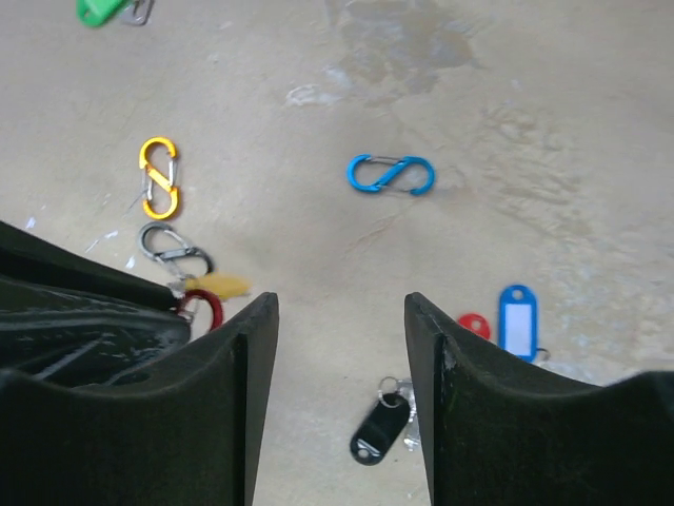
Where along the depth axis is the spot at [489, 163], counting from the camera? Answer: about 25.0 cm
Where along the depth axis is the spot at [150, 192], counting from the camera? Answer: about 25.9 cm
Where along the depth axis is the spot at [418, 79], counting from the camera? Answer: about 25.3 cm
Where along the depth axis is the spot at [574, 337], counting from the camera? Answer: about 24.6 cm
Where along the depth axis is the spot at [390, 466], counting from the camera? Answer: about 25.0 cm
